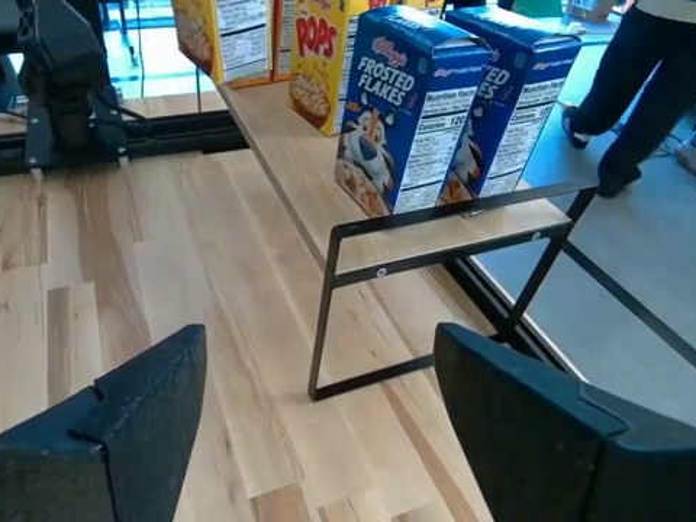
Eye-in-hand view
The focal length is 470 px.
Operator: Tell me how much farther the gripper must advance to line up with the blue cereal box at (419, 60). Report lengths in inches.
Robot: 7.1 inches
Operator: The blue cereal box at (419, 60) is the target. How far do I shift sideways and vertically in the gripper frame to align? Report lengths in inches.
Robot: 2.5 inches to the right, then 2.7 inches up
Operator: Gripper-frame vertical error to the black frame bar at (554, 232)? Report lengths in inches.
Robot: 1.8 inches down
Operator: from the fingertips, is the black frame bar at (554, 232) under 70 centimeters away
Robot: Yes
